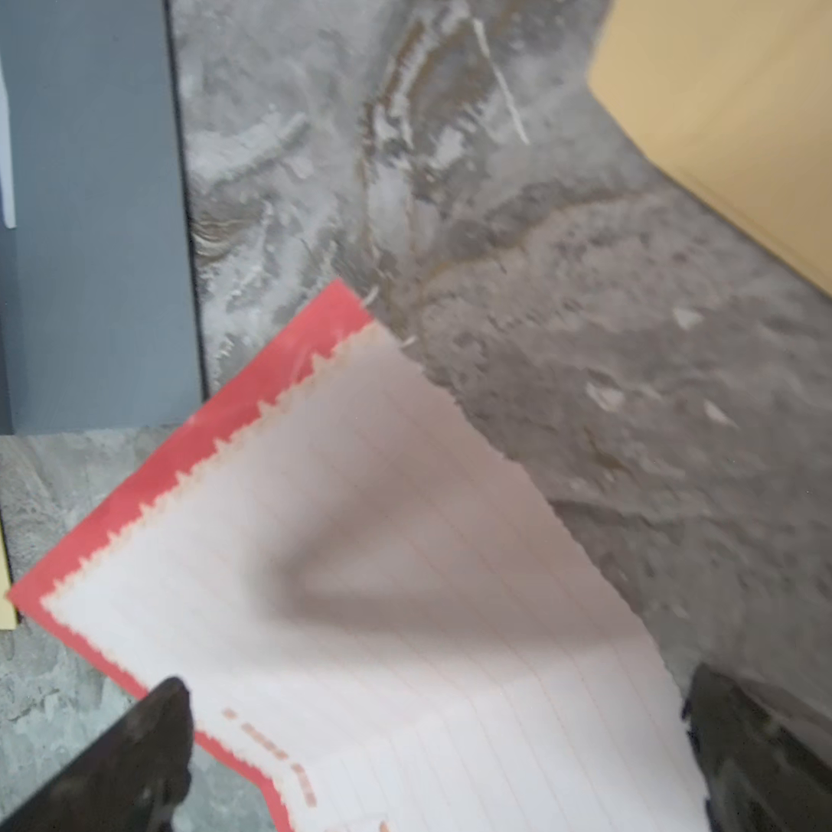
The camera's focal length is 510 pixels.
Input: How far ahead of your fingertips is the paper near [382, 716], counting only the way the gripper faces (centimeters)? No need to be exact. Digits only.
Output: 2
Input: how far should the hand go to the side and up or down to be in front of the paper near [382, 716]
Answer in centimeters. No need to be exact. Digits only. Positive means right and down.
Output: [-2, 4]
